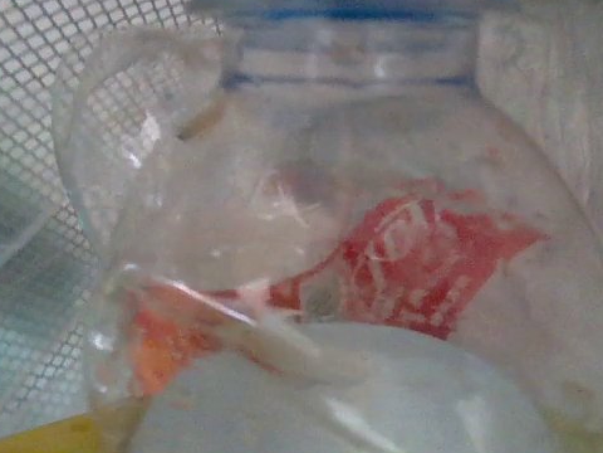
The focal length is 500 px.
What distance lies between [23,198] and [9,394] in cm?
15.3

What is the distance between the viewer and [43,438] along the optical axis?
76mm

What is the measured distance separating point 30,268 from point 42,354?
0.07 m

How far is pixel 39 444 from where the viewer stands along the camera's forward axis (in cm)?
7.3

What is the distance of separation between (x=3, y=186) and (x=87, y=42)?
116 millimetres

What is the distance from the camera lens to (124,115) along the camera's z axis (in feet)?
0.92

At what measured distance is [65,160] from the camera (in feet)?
1.01

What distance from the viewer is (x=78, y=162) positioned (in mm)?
305

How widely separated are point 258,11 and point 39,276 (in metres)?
0.23

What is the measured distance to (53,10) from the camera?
0.28 m

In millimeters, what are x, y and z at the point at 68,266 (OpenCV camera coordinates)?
(-153, 26, 329)

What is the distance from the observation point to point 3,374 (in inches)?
14.29

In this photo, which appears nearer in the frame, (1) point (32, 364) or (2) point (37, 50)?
(2) point (37, 50)

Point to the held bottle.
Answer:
(349, 326)

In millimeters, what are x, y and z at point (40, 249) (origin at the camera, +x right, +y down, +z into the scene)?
(-172, 16, 332)

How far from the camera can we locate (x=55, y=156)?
1.019 feet

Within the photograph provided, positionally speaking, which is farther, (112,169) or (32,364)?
(32,364)
